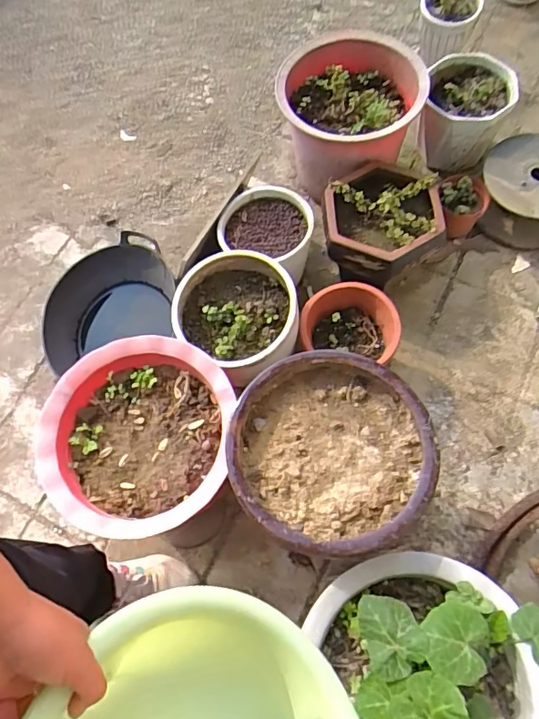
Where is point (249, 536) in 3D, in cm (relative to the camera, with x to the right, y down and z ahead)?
(-4.4, 37.9, 108.9)

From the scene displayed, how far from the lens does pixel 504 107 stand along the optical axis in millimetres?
1332

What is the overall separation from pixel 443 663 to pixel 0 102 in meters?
1.932

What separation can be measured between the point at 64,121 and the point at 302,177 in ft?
2.639

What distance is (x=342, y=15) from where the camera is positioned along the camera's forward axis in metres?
1.937

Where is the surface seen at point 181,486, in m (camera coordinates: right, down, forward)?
(-0.156, 0.225, 0.901)

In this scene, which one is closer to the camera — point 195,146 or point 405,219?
point 405,219

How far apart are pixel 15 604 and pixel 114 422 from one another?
641 mm

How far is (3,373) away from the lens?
50.72 inches

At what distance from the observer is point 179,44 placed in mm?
1912

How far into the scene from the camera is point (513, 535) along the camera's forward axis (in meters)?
1.019

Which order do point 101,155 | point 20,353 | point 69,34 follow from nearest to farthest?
point 20,353, point 101,155, point 69,34

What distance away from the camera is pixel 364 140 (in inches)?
48.25

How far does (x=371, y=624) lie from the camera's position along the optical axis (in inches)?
28.95

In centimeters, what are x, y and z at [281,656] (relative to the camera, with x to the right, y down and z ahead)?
(1.3, 31.4, 53.6)

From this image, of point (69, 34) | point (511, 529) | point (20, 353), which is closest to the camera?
point (511, 529)

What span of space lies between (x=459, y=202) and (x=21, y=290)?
1194 mm

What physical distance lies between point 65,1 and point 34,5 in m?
0.114

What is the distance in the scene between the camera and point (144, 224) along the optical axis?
1.464 meters

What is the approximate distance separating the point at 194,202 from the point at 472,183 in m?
0.770

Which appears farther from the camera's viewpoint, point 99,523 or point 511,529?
point 511,529

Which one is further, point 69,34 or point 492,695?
point 69,34

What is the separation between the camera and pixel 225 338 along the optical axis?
1050 millimetres
